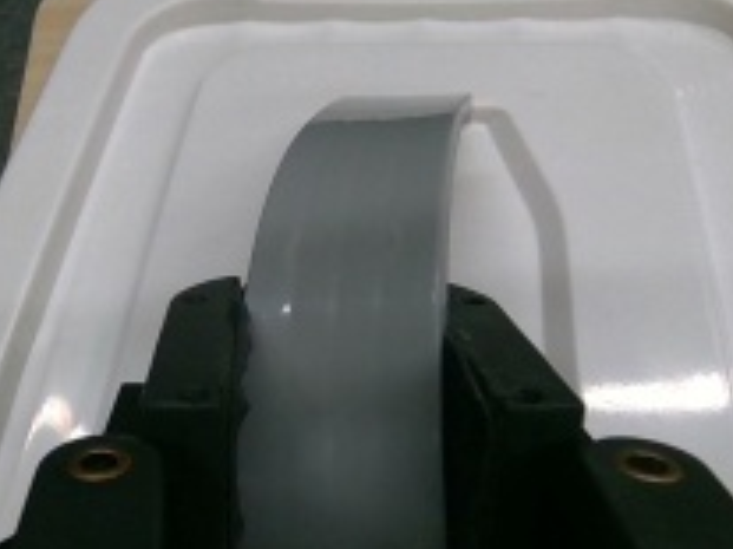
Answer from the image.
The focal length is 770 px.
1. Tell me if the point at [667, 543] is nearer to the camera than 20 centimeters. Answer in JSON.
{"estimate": true}
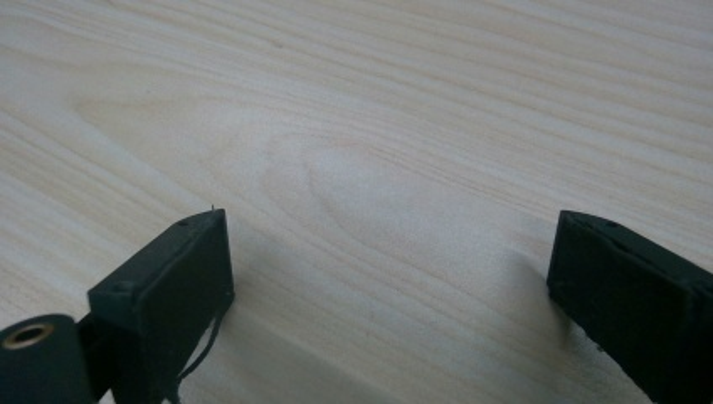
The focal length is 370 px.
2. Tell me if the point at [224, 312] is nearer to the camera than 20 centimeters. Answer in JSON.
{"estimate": true}
